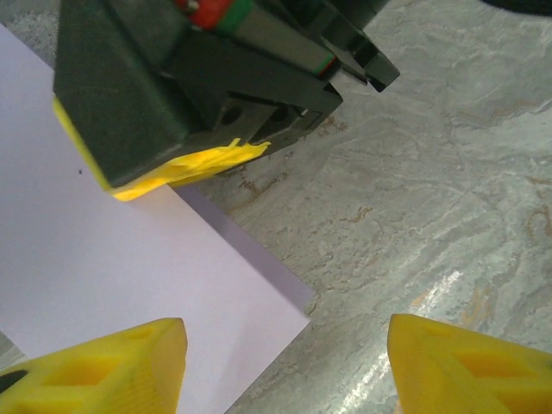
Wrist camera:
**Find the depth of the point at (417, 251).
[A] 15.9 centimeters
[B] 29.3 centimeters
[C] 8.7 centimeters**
A

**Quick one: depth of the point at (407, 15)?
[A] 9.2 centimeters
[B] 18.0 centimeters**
B

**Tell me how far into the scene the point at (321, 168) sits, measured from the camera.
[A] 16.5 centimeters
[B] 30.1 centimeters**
A

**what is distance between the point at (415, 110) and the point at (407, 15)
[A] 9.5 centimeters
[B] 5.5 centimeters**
B

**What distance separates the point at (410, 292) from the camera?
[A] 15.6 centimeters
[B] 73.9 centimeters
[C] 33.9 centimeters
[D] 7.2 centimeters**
A

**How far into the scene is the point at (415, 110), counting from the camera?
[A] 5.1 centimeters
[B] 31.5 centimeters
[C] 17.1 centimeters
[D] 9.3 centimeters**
C

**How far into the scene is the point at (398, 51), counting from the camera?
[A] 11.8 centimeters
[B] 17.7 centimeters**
B

